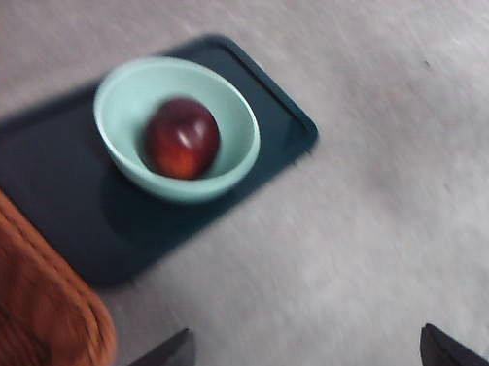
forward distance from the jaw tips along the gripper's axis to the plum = 9.7 inches
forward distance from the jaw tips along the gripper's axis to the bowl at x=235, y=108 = 11.6 inches
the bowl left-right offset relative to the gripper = Left by 2.6 inches
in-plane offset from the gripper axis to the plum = Left by 3.9 inches; up by 0.8 inches
